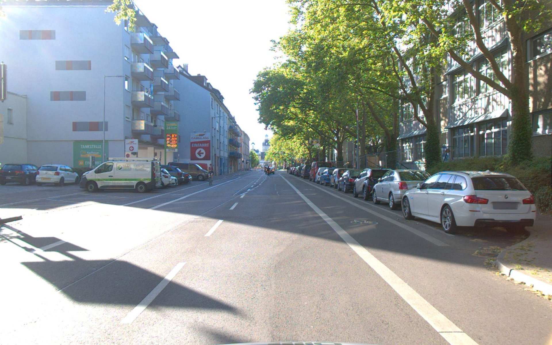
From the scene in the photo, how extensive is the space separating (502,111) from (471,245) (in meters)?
19.0

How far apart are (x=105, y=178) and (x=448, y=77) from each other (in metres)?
25.0

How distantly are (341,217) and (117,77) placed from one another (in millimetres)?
36882

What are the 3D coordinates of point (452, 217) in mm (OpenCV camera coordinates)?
(4193, 1111, 11281)

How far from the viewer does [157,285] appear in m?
6.18

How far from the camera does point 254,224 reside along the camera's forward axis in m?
12.6

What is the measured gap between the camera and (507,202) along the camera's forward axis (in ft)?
34.2

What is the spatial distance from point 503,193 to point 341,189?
67.5 feet

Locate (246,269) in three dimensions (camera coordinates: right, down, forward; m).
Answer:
(-0.53, 1.50, 7.29)

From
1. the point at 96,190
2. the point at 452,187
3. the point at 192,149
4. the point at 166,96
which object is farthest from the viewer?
the point at 192,149

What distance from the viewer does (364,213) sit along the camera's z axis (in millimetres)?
15662

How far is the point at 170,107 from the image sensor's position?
66146 millimetres

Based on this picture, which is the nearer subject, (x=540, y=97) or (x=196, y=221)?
(x=196, y=221)

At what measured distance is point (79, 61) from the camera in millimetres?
45049

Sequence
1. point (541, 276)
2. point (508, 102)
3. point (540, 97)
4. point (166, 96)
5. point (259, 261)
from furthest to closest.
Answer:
point (166, 96), point (540, 97), point (508, 102), point (259, 261), point (541, 276)

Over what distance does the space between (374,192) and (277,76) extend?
27516mm

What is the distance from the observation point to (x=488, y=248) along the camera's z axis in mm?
9224

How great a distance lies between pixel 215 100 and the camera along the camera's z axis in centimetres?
7778

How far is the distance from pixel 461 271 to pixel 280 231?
497 cm

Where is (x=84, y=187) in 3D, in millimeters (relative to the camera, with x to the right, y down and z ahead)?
(-12371, 1032, 29273)

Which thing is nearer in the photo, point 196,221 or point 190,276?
point 190,276

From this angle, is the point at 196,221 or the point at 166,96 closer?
the point at 196,221

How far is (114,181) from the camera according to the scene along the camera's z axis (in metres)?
29.2
